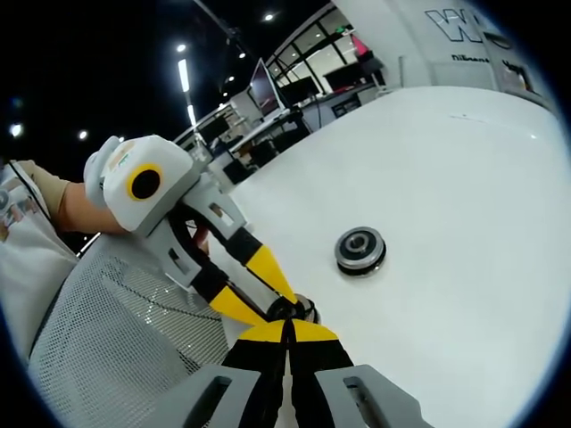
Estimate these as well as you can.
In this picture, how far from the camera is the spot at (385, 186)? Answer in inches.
8.2
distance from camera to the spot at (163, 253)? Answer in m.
0.127
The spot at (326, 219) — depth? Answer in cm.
22.2
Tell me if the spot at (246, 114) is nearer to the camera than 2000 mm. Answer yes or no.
No
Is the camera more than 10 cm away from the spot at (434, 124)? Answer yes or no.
Yes
